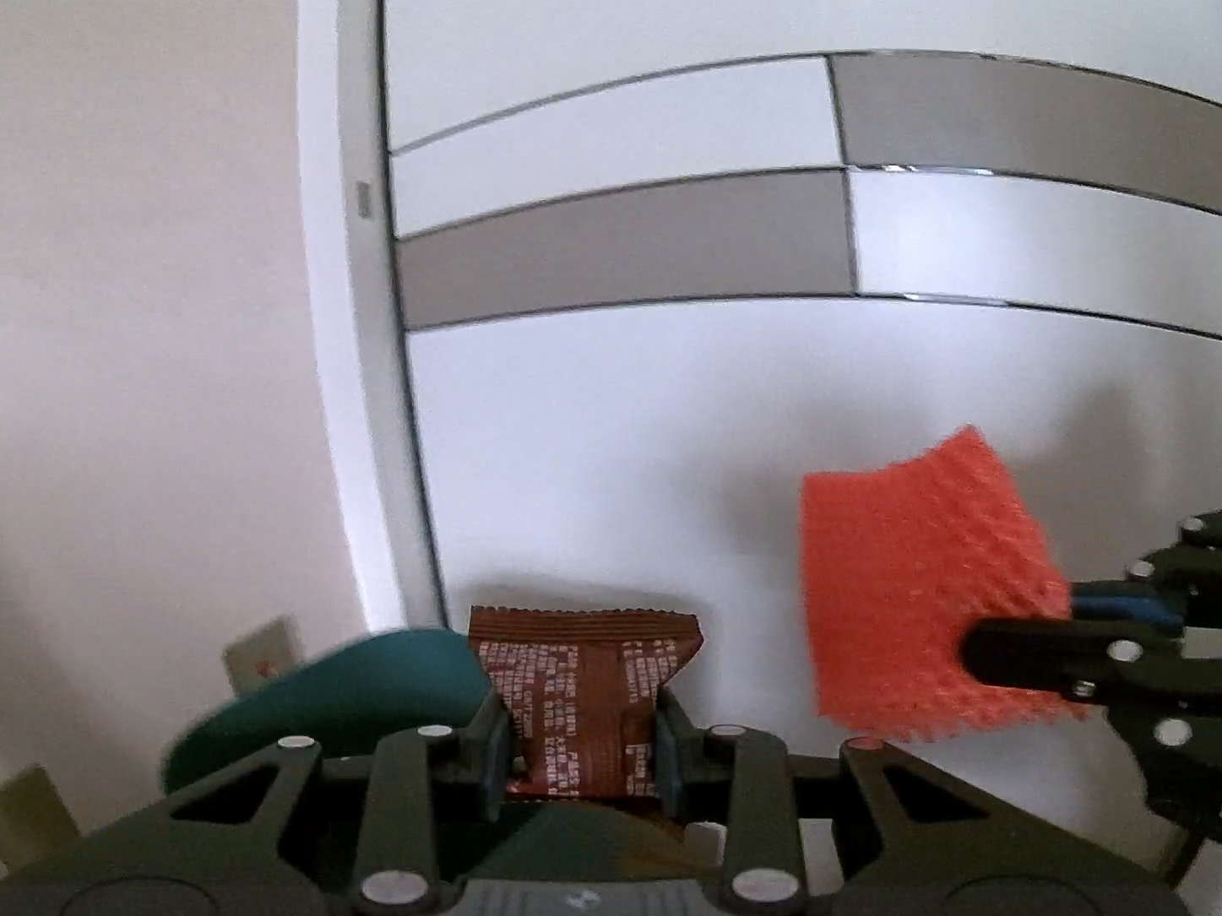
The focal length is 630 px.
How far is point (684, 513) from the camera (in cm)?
56.4
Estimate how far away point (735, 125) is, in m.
0.42
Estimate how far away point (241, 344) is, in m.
0.56
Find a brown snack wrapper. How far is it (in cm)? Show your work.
Pixel: (580, 679)
Opposite edges: (582, 797), (586, 612)
Size in pixels = √((586 - 582)² + (797 - 612)²) = 185 px
Actual size ≈ 3.7 cm
Depth = focal length · actual size / size in pixels = 630 · 3.7 / 185 = 12.6 cm
